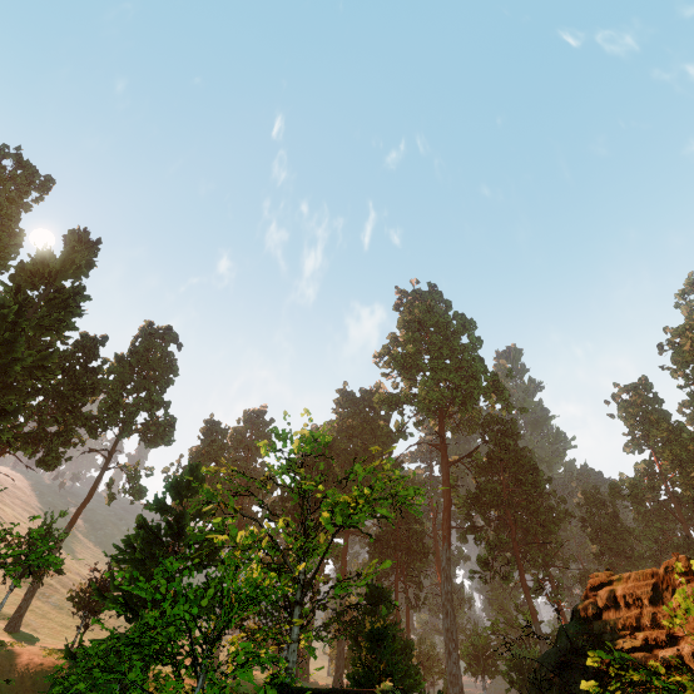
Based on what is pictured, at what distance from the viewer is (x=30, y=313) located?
36.8m

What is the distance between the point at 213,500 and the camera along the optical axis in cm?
1842

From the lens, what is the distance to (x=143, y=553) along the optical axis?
23.2 m

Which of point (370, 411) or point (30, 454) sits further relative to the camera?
point (370, 411)

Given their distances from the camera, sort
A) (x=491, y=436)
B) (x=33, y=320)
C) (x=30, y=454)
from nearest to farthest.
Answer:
(x=33, y=320) → (x=30, y=454) → (x=491, y=436)

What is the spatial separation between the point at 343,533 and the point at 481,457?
21.0 m

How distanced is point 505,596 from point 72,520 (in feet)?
213

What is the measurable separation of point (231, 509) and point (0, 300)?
97.1ft

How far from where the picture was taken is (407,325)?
2400 inches

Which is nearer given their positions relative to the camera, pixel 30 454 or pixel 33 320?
pixel 33 320

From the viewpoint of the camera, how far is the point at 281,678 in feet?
27.0

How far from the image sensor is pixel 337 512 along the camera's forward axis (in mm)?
14670

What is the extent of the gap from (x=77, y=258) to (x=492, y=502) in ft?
165

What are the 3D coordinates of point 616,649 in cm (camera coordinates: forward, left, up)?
(1067, -704, -785)

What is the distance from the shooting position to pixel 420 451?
238 feet

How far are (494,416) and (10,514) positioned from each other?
82.8m

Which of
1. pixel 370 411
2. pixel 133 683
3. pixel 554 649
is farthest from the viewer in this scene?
pixel 370 411

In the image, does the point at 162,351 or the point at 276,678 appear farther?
the point at 162,351

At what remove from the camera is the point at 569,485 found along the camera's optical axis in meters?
73.7

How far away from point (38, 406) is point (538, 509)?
5101cm

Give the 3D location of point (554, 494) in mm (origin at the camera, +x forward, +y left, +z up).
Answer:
(52747, -27183, -19167)

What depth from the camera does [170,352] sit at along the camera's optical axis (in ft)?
162

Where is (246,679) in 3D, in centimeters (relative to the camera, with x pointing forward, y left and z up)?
(698, 165, -548)
